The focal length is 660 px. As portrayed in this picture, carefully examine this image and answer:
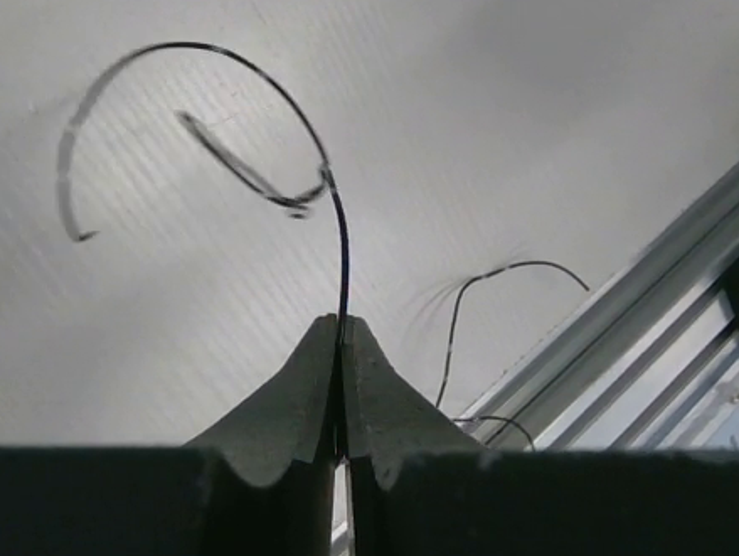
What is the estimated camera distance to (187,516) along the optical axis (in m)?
0.032

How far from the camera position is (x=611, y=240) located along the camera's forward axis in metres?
0.348

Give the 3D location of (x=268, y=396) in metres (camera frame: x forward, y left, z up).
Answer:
(0.097, 0.015, -0.017)

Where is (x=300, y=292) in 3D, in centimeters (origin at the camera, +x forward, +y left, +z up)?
(27.1, 2.8, -0.6)

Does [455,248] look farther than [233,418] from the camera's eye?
Yes

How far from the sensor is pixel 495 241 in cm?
31.3

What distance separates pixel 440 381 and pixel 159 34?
190mm

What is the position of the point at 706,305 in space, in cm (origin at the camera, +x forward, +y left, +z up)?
(39.0, -19.6, -1.6)

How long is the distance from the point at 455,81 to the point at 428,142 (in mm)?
30

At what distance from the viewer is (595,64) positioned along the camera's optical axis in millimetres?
327

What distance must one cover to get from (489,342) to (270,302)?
11.3cm

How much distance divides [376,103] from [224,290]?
0.100m

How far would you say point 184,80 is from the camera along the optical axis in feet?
0.782

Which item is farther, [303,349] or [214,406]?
[214,406]

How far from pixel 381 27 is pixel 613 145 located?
143 millimetres

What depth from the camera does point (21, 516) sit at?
1.24 inches

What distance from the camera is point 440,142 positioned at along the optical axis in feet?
0.957

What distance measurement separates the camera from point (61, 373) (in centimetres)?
23.3

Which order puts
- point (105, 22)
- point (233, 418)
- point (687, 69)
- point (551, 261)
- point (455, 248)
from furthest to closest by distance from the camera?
point (687, 69) > point (551, 261) > point (455, 248) > point (105, 22) > point (233, 418)

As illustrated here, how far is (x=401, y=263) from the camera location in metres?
0.291

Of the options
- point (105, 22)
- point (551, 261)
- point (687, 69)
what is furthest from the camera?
point (687, 69)

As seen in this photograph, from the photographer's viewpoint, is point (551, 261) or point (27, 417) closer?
point (27, 417)
